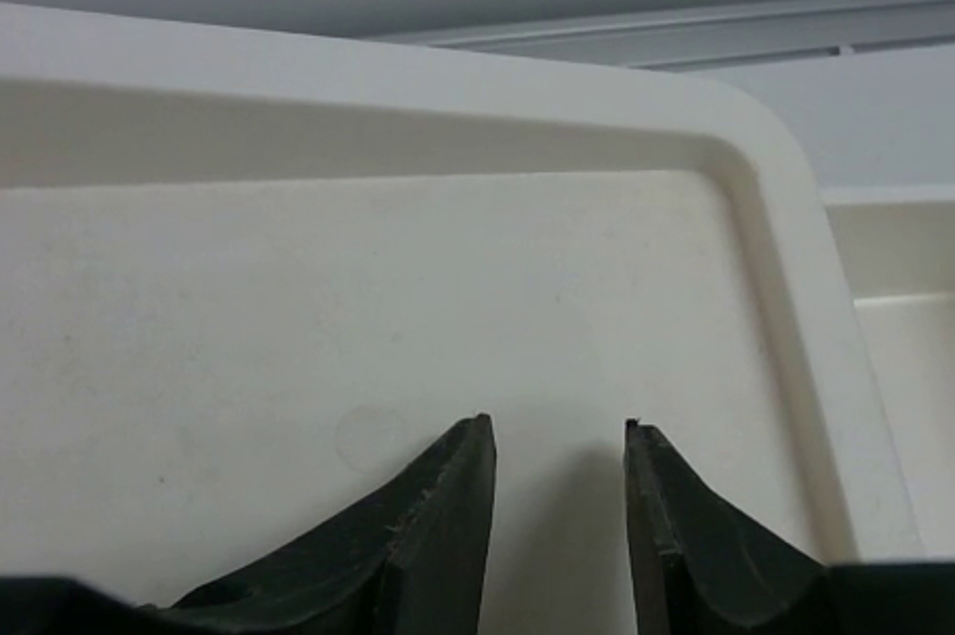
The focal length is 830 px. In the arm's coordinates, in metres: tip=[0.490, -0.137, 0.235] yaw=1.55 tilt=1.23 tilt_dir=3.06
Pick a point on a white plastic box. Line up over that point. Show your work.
White plastic box: at (226, 265)
Spot straight below the gripper: (553, 444)
Gap right in the picture ~ -0.060 m
Gap up in the picture ~ 0.029 m
Picture right, in the arm's axes = (cos(yaw), sin(yaw)) = (cos(1.55), sin(1.55)) = (0.021, 1.000)
Picture up, in the arm's axes = (-sin(yaw), cos(yaw)) = (-1.000, 0.021)
Move = gap right * picture right + gap up * picture up = -0.060 * (0.021, 1.000) + 0.029 * (-1.000, 0.021) = (-0.030, -0.059) m
Goal = tip + move = (0.490, -0.137) + (-0.030, -0.059) = (0.460, -0.196) m
Distance to move = sqrt((-0.030)**2 + (-0.059)**2) = 0.066 m
Lined up before moving (within 0.02 m)? 0.066 >= 0.02, so no
